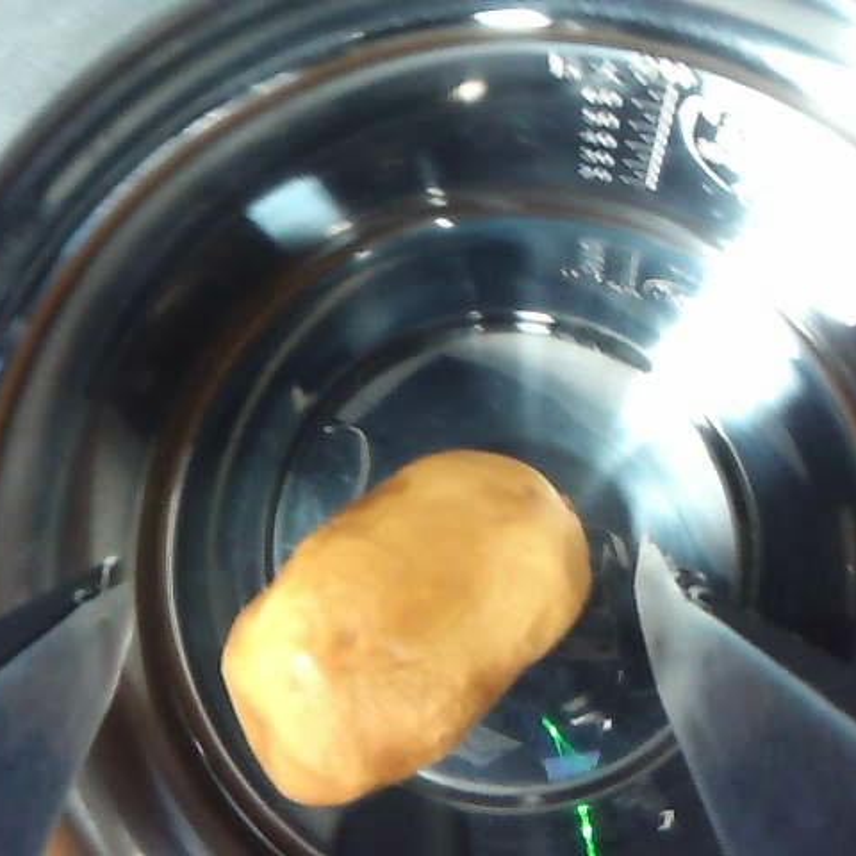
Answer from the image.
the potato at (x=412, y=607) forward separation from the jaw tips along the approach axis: 2 cm
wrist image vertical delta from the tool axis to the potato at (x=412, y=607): 2 cm down
